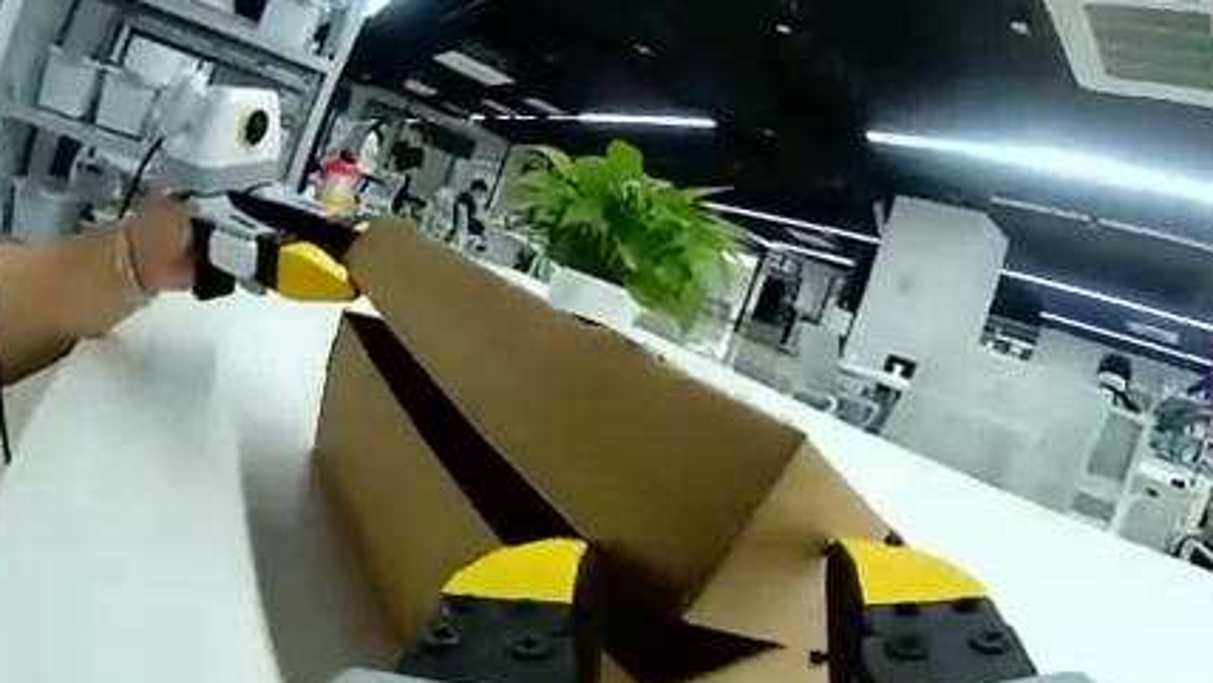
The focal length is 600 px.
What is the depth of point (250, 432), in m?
0.277
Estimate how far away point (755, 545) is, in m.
0.096
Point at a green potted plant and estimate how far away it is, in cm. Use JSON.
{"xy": [633, 242], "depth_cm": 84.6}
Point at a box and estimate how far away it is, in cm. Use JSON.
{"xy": [488, 418], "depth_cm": 13.8}
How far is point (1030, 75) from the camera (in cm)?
274.1
